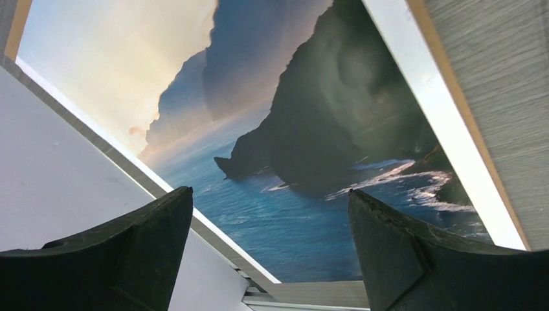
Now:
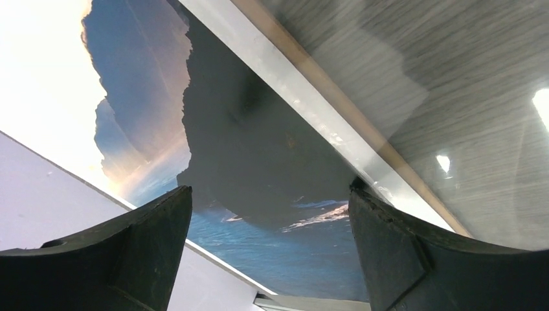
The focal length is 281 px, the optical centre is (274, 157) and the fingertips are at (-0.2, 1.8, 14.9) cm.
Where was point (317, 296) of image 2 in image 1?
[328, 279]
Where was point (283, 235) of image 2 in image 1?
[325, 204]
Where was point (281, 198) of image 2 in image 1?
[342, 160]
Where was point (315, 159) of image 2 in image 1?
[397, 116]
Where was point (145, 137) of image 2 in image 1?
[226, 92]
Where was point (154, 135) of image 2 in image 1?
[238, 90]
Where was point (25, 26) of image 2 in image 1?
out of view
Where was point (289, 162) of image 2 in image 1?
[370, 120]
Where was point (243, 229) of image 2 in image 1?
[283, 199]
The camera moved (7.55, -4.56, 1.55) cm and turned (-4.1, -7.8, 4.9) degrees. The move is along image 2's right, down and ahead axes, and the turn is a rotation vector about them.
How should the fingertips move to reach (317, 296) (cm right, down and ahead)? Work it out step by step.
In image 1: (328, 279)
Lens distortion: small
Corrected for the turn = (328, 279) rotated by (4.1, 7.8, -4.9) degrees = (377, 253)
Disparity in x = 377 - 317 = 60 px
Pixels from centre = 377 - 274 = 103 px
Depth = (focal length * move right - pixels from centre * move ahead) / disparity = (281 * 7.55 - 103 * 1.55) / 60 = (2121.55 - 159.65) / 60 = 1961.9 / 60 = 32.7 cm
Right of the camera ≈ 5.1 cm
Down from the camera ≈ 16.3 cm
Offset = (right, down, depth) - fingertips = (5.1, 16.3, 32.7) - (-0.2, 1.8, 14.9) = (5.3, 14.5, 17.8) cm
Between the fingers? no
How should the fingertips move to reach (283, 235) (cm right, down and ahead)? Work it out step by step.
In image 1: (325, 204)
Lens distortion: small
Corrected for the turn = (325, 204) rotated by (4.1, 7.8, -4.9) degrees = (368, 179)
Disparity in x = 368 - 283 = 85 px
Pixels from centre = 368 - 274 = 94 px
Depth = (focal length * move right - pixels from centre * move ahead) / disparity = (281 * 7.55 - 94 * 1.55) / 85 = (2121.55 - 145.7) / 85 = 1975.85 / 85 = 23.2 cm
Right of the camera = (x - centre x) * depth / focal length = (283 - 274) * 23.2 / 281 = 0.7 cm
Down from the camera = (y - centre y) * depth / focal length = (235 - 157) * 23.2 / 281 = 6.4 cm
Offset = (right, down, depth) - fingertips = (0.7, 6.4, 23.2) - (-0.2, 1.8, 14.9) = (0.9, 4.6, 8.3) cm
Between the fingers? no
